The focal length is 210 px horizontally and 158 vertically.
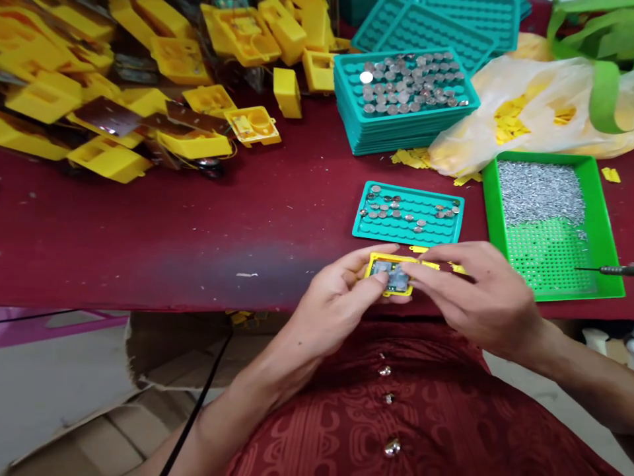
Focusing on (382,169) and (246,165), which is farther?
(246,165)

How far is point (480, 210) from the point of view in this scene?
9.24 inches

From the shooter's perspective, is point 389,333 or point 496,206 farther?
point 389,333

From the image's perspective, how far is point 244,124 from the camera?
0.922 feet

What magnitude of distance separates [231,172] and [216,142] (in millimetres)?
45

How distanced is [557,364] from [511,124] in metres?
0.381

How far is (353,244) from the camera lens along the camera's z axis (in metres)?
0.257

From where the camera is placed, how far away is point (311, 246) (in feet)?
0.872

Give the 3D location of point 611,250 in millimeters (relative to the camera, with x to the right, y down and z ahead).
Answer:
(351, 20, 167)

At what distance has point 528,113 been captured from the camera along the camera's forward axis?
22.3 centimetres

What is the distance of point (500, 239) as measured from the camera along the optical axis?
197 mm

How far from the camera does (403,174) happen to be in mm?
262

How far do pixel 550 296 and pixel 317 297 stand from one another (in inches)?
11.05

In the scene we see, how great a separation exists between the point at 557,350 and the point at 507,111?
38.7 cm

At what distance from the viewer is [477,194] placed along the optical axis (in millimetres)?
241

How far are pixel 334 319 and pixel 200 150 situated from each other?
0.812 feet

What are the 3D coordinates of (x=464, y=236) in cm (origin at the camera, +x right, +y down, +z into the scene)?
(18.5, -0.3, 23.0)

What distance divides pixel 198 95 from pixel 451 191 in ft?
1.094

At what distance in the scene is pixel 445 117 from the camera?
0.198 metres

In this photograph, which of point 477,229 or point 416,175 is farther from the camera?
point 416,175

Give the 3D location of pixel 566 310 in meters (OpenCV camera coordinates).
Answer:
(0.318, 0.127, 0.195)
